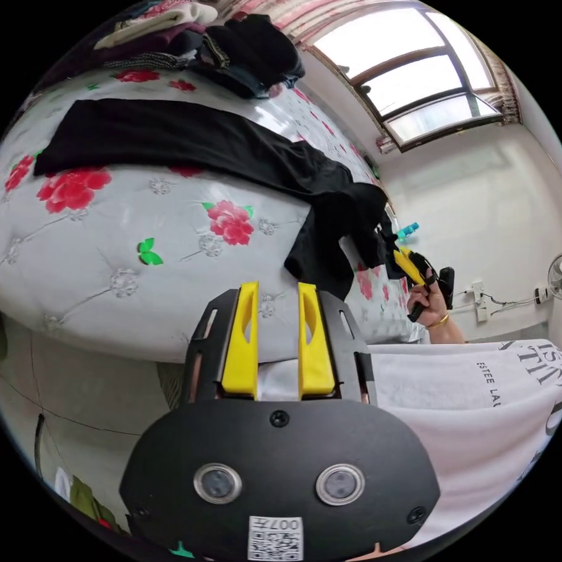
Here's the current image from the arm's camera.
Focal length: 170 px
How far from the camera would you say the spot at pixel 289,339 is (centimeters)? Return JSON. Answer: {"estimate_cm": 25.2}
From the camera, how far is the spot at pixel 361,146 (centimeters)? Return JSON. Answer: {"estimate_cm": 137.5}
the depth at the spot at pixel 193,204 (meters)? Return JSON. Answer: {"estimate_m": 0.199}
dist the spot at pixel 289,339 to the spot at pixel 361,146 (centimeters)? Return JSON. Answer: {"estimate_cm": 202.8}
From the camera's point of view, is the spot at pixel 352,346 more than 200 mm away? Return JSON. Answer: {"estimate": false}
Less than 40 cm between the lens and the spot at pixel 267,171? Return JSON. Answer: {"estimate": true}
